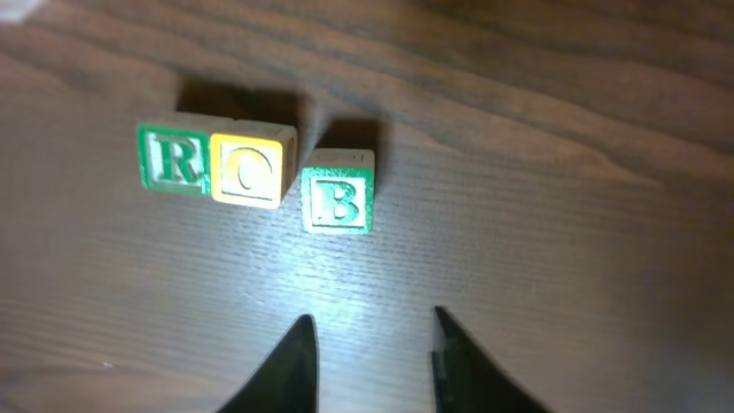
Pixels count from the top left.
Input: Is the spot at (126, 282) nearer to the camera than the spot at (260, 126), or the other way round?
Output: the spot at (260, 126)
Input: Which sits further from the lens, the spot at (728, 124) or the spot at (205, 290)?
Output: the spot at (205, 290)
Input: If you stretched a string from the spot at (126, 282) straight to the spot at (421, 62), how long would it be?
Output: about 20.3 centimeters
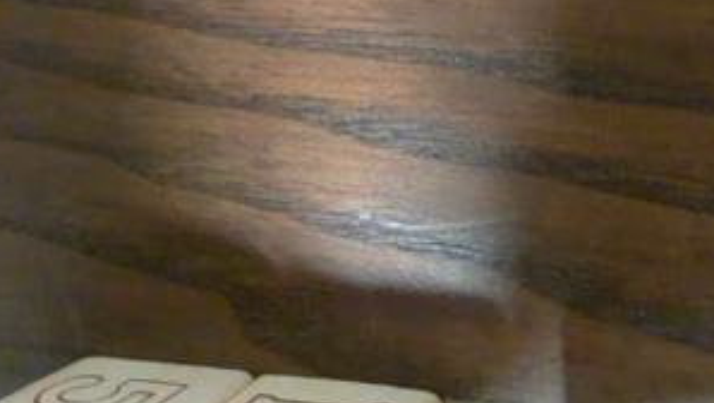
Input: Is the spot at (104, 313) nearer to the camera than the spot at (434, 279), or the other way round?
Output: the spot at (434, 279)
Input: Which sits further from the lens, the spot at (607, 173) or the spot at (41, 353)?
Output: the spot at (41, 353)
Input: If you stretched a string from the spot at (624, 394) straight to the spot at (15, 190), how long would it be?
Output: about 9.7 centimeters
